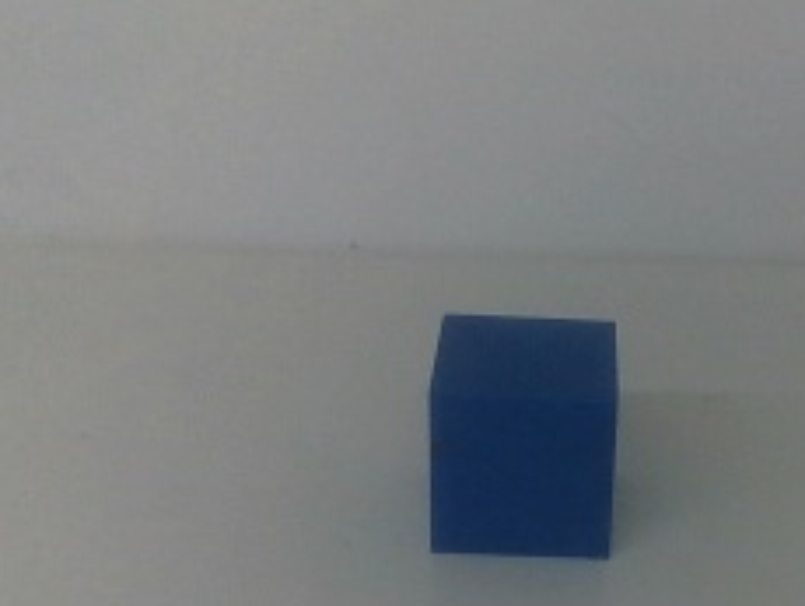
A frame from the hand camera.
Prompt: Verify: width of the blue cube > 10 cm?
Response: No

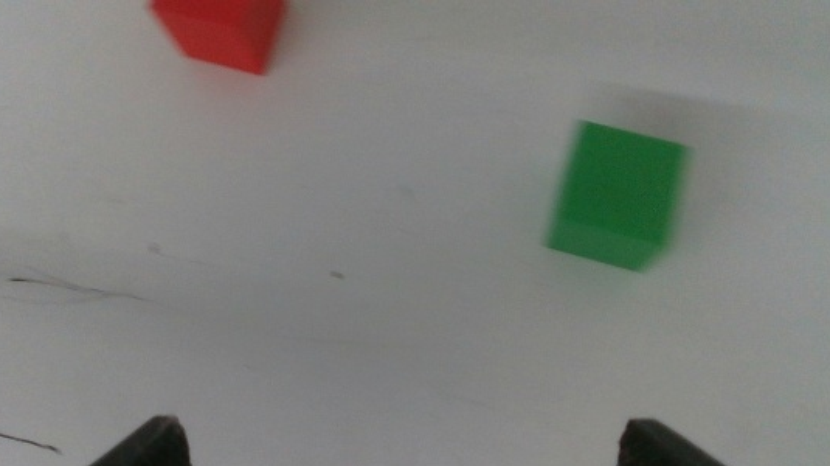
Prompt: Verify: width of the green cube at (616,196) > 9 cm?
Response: No

